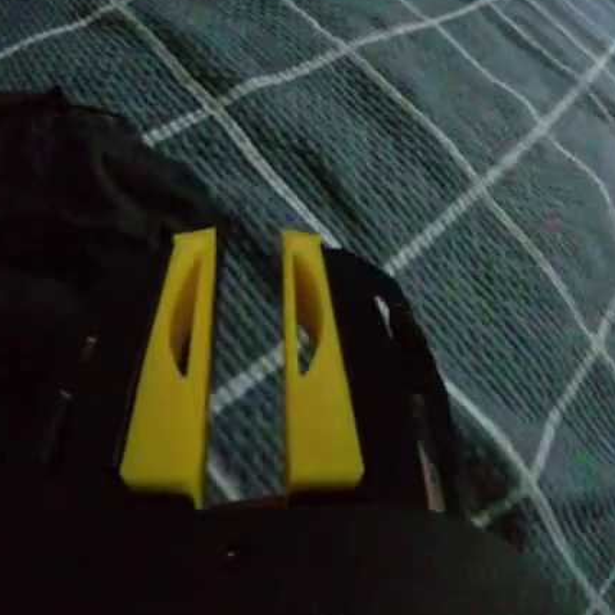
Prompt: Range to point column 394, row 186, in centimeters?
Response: 31.5 cm

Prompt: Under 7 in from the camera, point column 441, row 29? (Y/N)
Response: N

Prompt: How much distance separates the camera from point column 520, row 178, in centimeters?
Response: 35.9 cm

